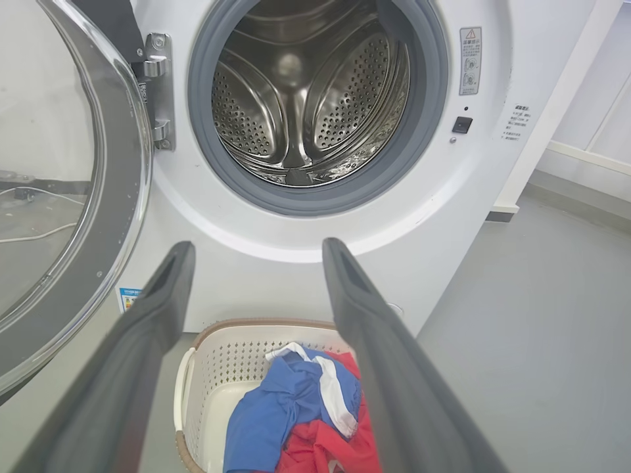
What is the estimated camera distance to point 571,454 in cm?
62.3

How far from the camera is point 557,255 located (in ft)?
3.95

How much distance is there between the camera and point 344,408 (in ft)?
1.43

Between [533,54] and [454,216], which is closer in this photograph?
[533,54]

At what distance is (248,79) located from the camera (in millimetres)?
725

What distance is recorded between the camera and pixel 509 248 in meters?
1.20

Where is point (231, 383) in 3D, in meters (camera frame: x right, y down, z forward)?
(-0.151, 0.264, 0.569)

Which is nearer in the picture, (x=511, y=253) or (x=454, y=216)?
(x=454, y=216)

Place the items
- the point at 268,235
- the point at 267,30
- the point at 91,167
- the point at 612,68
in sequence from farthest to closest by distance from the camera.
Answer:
the point at 612,68
the point at 267,30
the point at 268,235
the point at 91,167

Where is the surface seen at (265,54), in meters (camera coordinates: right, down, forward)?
(-0.112, -0.412, 0.705)

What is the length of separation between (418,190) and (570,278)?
2.906ft

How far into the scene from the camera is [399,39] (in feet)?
1.37

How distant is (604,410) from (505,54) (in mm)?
745

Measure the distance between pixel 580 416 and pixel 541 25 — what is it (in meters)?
0.73

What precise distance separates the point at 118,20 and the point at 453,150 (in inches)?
17.71

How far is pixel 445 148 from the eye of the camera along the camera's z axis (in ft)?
1.61

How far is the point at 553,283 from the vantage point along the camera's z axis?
1.06m

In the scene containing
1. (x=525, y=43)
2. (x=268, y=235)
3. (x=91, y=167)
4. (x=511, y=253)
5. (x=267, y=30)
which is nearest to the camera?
(x=91, y=167)

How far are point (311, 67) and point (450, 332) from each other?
0.71 meters

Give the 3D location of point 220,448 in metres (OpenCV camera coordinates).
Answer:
(-0.147, 0.329, 0.487)

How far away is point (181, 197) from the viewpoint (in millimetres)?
468

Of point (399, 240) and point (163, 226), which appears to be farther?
point (399, 240)

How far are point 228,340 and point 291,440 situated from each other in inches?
6.92
